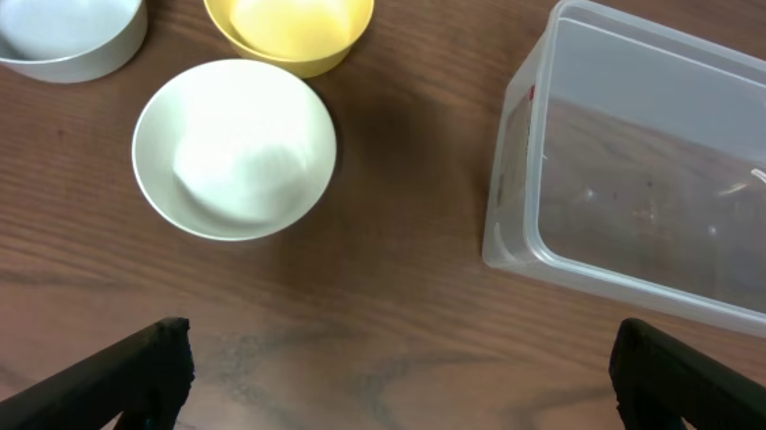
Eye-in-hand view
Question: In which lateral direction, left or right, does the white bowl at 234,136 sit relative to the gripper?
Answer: Left

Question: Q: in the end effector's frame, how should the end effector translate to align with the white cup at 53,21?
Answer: Left by 24.6 cm, up by 4.1 cm

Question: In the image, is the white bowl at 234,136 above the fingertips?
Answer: Yes

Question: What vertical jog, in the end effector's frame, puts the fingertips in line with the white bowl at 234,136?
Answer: Down by 3.3 cm

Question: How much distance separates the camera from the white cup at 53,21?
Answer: 31.5 cm

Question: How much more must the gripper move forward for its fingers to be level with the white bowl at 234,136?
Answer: 22.6 cm

